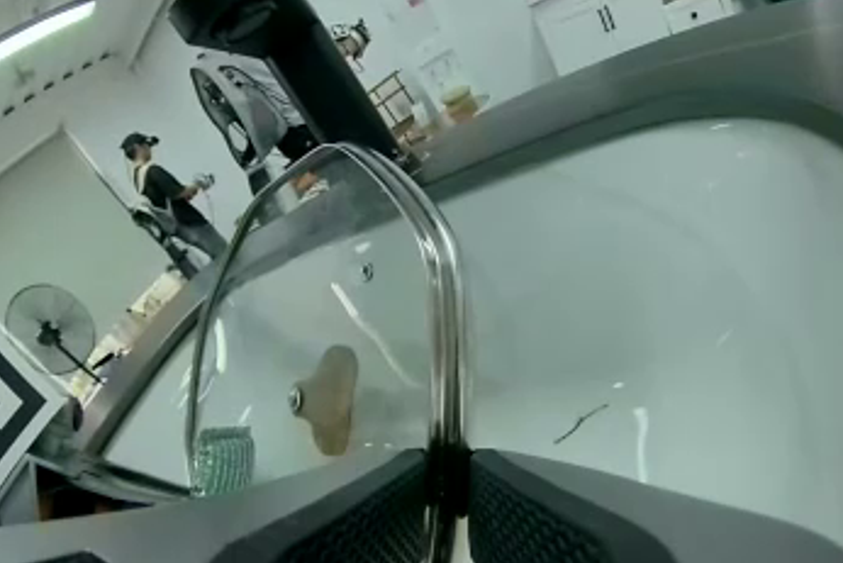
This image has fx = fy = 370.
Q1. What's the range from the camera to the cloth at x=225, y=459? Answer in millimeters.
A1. It's roughly 188 mm from the lens.

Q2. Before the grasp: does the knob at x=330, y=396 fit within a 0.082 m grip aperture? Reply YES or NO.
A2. YES

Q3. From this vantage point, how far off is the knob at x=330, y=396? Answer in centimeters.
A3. That's 21.9 cm.

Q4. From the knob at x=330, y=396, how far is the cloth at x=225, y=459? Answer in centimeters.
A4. It comes to 7.7 cm.

